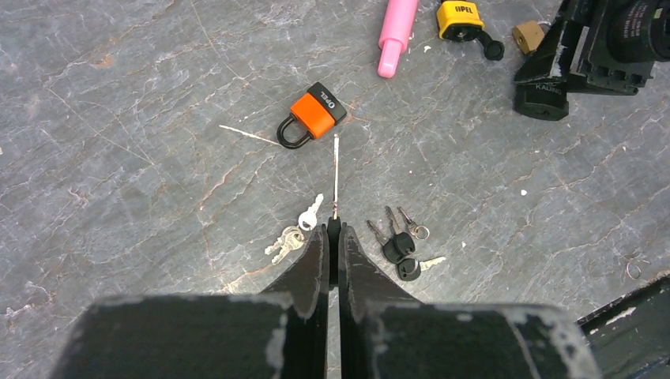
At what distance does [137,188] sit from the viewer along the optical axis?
32.9 cm

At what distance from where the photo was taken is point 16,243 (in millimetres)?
305

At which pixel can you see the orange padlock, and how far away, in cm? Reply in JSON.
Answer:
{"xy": [315, 114], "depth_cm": 34.7}

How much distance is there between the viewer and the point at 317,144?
36.4 cm

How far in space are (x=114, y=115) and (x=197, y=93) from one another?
3.22 inches

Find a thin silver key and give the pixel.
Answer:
(335, 174)

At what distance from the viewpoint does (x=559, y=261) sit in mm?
381

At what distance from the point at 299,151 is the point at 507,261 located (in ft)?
0.837

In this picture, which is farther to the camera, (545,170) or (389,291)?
(545,170)

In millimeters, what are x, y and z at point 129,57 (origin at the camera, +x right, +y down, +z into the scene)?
(-218, -139, 351)

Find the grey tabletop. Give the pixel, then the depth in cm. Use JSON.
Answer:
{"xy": [118, 158], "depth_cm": 33.1}

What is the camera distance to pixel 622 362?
0.367m

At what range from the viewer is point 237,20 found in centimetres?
37.7

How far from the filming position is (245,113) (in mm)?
358

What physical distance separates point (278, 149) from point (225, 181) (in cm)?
6.3

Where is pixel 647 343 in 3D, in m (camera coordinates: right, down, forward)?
(0.338, 0.169, 0.375)

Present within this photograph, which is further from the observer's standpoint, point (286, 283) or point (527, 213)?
point (527, 213)

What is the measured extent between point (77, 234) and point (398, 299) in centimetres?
35.1

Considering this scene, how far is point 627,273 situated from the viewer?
15.38 inches

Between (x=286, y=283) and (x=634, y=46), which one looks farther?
(x=634, y=46)
